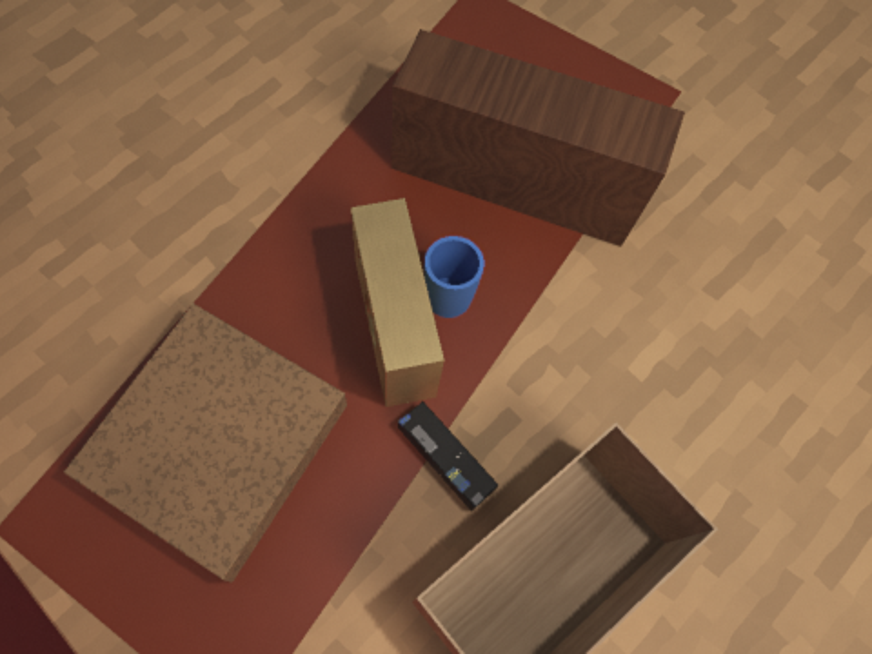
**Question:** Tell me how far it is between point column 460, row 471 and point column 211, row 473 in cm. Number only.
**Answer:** 16.1

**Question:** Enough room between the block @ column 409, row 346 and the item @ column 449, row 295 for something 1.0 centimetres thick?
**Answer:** No.

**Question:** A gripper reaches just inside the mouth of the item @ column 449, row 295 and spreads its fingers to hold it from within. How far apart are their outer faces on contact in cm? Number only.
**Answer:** 3.4

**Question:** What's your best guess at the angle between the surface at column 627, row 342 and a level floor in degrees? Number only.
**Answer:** 0

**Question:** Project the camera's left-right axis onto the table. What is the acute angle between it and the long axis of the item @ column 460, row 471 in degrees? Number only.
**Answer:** 48

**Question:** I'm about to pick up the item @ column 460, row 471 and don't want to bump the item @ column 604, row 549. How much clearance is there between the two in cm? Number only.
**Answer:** 1.9

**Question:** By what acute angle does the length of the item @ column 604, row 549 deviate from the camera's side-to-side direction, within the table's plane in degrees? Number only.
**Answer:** 41

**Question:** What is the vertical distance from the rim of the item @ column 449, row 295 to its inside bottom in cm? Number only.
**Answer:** 5.5

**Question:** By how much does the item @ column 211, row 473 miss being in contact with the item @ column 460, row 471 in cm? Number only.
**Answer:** 3.9

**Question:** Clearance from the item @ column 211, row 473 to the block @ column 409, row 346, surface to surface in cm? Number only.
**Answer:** 2.7

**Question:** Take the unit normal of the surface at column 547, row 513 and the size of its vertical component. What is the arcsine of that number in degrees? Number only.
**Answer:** 90

